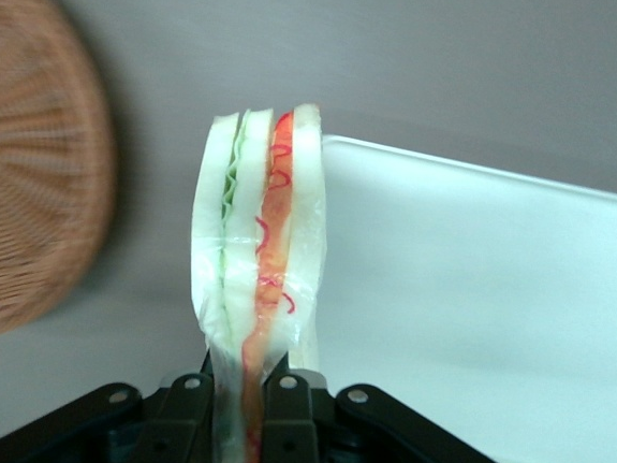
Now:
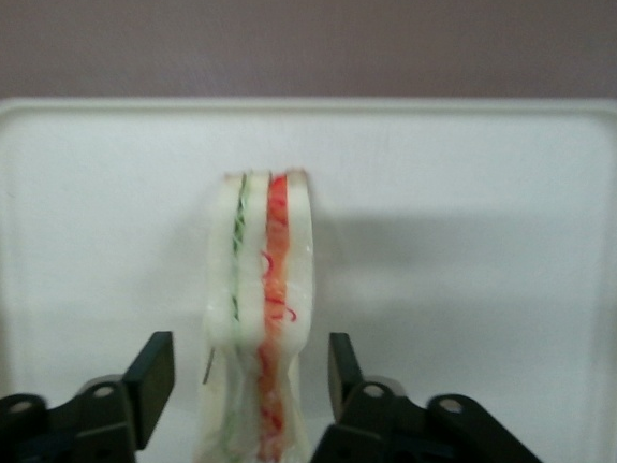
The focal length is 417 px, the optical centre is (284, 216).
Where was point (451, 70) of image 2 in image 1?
out of view
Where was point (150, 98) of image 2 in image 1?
[426, 150]
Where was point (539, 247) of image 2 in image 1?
out of view
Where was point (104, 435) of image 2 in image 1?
on the gripper
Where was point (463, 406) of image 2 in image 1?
on the gripper
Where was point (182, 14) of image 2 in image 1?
[469, 95]
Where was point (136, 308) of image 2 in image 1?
[369, 295]
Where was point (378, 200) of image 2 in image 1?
[568, 257]
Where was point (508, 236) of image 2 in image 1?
out of view
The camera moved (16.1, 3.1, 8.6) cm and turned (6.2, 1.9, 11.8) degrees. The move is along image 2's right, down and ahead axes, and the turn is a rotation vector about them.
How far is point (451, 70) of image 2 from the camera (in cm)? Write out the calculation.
Same point in image 1: out of view, so can't triangulate
Estimated depth ≈ 23.0 cm
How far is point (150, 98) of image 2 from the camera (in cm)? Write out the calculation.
Same point in image 1: (426, 150)
Lens distortion: small
With the camera's turn undone = (426, 150) rotated by (-6.2, -1.9, -11.8) degrees = (397, 170)
Shift in x = 397 - 150 = 247 px
Pixels from centre = 397 - 284 = 113 px
Depth = (focal length × move right - pixels from centre × move ahead) / shift = (417 × 16.1 - 113 × 8.6) / 247 = (6713.7 - 971.8) / 247 = 5741.9 / 247 = 23.2 cm
